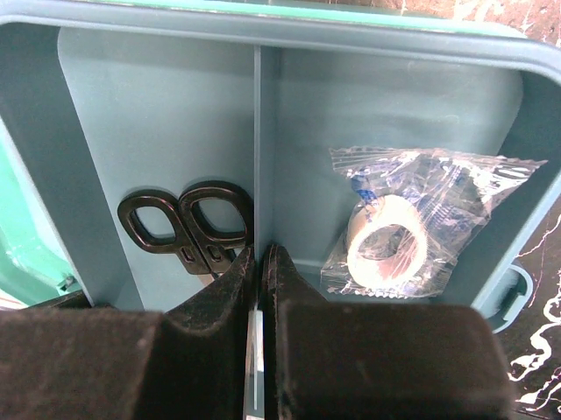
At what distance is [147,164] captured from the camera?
0.135 meters

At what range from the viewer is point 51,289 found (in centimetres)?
27.8

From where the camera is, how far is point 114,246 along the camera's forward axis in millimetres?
158

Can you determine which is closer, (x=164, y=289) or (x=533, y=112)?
(x=533, y=112)

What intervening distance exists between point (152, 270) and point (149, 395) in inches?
5.83

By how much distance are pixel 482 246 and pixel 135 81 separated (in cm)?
13.3

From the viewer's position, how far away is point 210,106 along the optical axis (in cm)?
12.0

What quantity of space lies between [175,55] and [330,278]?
0.110 metres

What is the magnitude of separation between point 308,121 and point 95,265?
0.363ft

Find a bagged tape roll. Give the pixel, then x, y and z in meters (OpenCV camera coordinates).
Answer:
(390, 237), at (0.043, 0.010, 0.137)

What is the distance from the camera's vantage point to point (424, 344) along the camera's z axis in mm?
32

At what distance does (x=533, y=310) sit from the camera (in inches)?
11.17

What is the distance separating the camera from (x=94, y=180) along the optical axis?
0.139 metres

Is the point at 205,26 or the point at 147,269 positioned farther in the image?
the point at 147,269

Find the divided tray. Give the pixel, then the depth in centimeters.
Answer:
[159, 105], 12.1 centimeters

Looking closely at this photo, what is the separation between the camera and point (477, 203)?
0.117 meters

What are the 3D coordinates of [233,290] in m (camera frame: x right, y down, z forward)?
(-0.013, 0.021, 0.092)

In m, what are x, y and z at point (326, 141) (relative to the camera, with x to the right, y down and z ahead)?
(0.016, -0.026, 0.122)

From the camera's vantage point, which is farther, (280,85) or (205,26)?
(280,85)
